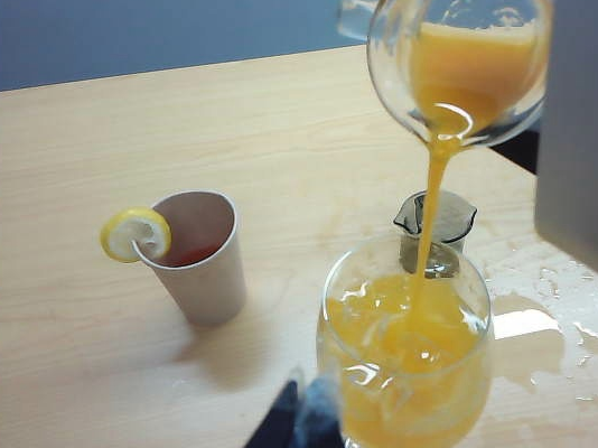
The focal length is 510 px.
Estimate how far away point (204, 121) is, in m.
0.616
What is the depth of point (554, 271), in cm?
44.4
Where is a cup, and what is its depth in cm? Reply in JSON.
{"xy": [199, 270], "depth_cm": 35.1}
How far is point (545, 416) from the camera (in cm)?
35.8
